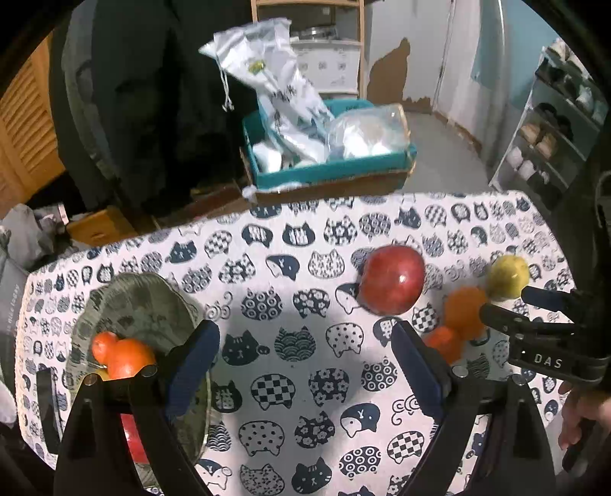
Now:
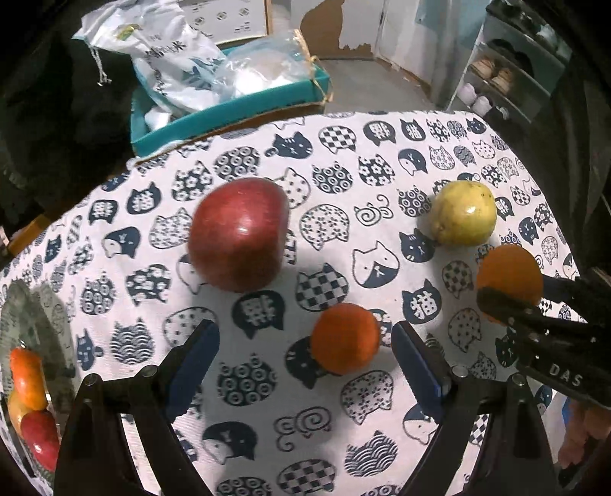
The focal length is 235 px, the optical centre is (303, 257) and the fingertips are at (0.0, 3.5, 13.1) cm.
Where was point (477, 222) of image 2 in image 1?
[516, 284]
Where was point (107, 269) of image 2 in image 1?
[274, 286]
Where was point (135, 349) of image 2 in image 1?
[297, 350]
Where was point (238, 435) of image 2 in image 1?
[369, 412]
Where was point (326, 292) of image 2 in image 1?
[428, 321]
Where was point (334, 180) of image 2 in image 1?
[433, 247]
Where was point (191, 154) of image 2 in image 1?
[338, 208]
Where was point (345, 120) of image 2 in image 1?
[440, 201]
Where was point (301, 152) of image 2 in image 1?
[415, 223]
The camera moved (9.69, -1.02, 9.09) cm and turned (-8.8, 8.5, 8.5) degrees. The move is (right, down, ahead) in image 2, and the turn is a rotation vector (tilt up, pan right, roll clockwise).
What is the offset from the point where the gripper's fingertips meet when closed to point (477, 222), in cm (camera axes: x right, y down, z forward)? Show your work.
In image 1: (516, 284)
Lens distortion: too large to triangulate
Estimated depth ≈ 14.7 cm
Right of the camera ≈ 13.7 cm
Down from the camera ≈ -2.8 cm
From the fingertips = (right, down, depth) - fingertips = (13.7, -2.8, 14.7) - (0.0, 3.5, 13.1) = (13.7, -6.3, 1.6) cm
Between the fingers? no
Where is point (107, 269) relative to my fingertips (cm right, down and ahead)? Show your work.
In image 1: (274, 286)
Lens distortion: too large to triangulate
Estimated depth ≈ 14.1 cm
Right of the camera ≈ -15.9 cm
Down from the camera ≈ 1.0 cm
From the fingertips = (right, down, depth) - fingertips = (-15.9, 1.0, 14.1) - (0.0, 3.5, 13.1) = (-15.9, -2.5, 1.0) cm
Between the fingers? no
